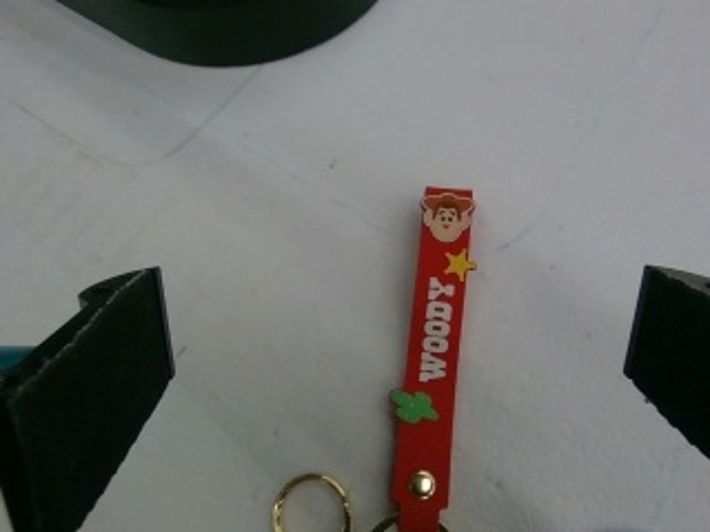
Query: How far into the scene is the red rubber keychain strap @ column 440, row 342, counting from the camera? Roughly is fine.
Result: 153 millimeters
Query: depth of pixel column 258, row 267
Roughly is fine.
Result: 172 millimeters
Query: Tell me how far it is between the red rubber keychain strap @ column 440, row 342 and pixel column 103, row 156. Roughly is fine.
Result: 150 millimeters
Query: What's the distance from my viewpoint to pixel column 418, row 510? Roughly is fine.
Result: 139 millimeters
